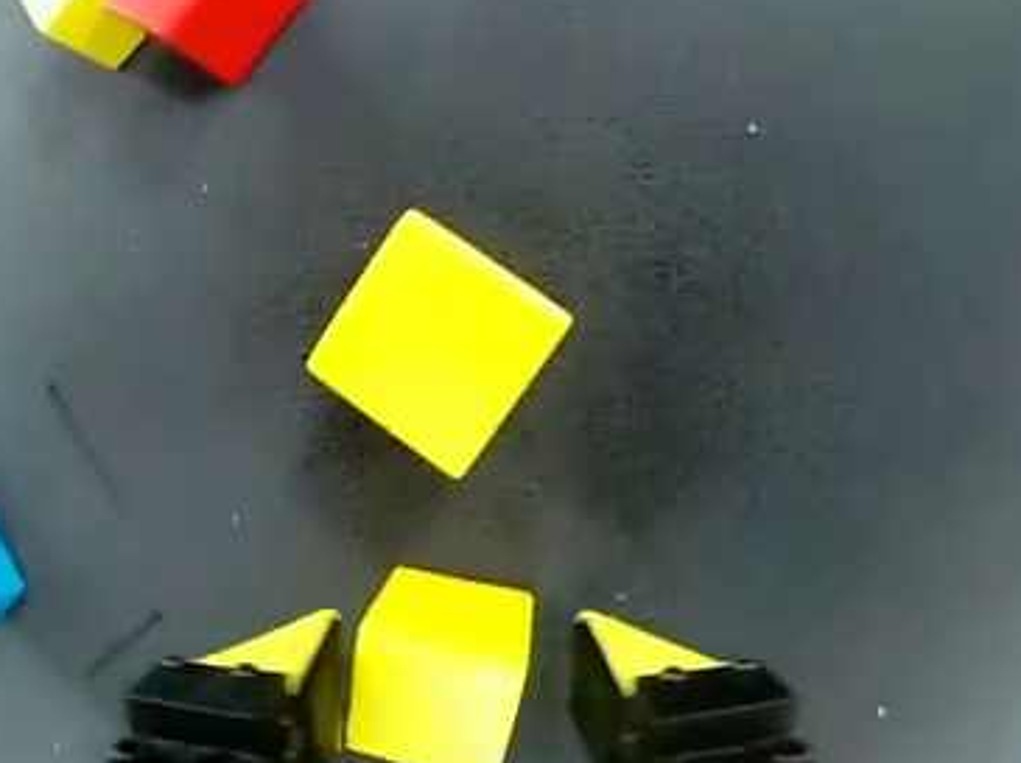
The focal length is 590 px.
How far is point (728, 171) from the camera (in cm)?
10.3
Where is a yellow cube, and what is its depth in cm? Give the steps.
Position in the image: (440, 336)
Opposite edges: (378, 422), (493, 260)
Size in the image = sqrt((493 - 378)**2 + (422 - 260)**2) = 199 px
Physical size ~ 2.9 cm
Depth = focal length * physical size / size in the image = 590 * 2.9 / 199 = 8.6 cm
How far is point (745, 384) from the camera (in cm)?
10.7
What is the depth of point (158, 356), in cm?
12.7
